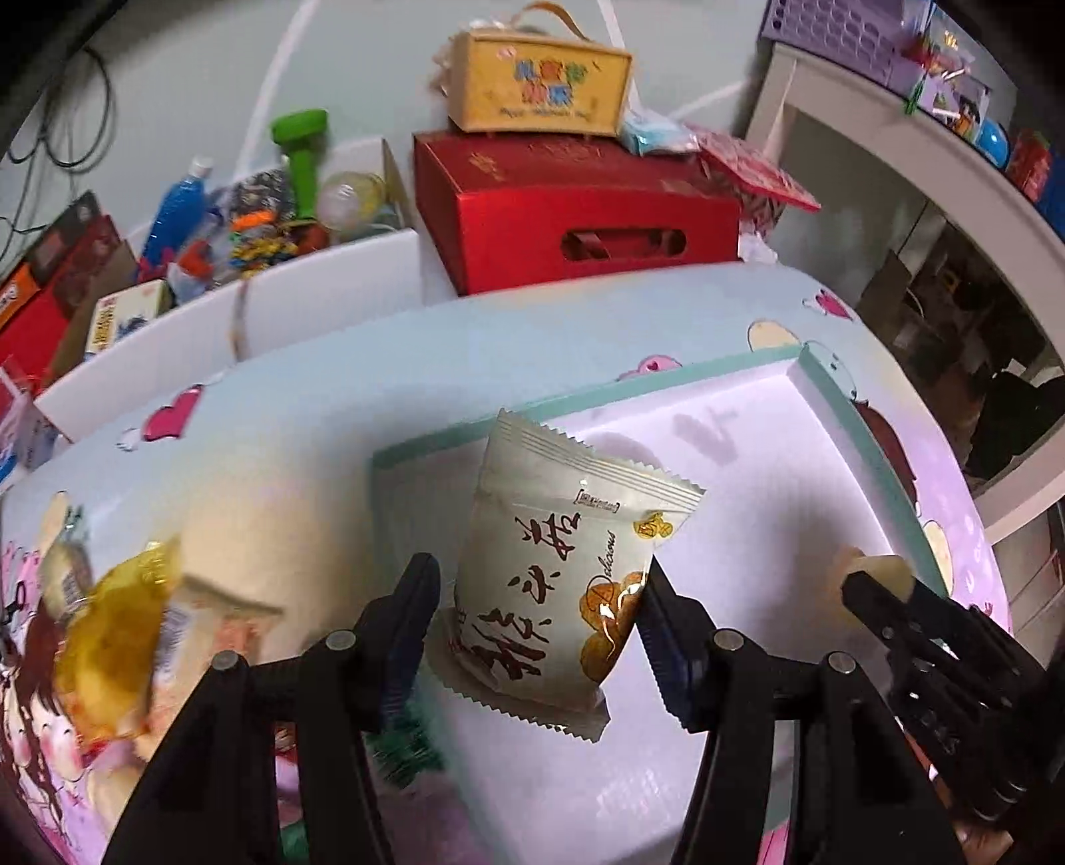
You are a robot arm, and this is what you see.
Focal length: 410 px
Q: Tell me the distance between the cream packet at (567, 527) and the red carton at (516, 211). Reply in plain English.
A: Roughly 29.8cm.
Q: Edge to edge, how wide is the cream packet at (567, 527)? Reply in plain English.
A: 5.0cm
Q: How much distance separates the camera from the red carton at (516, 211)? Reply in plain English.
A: 29.9cm or so.
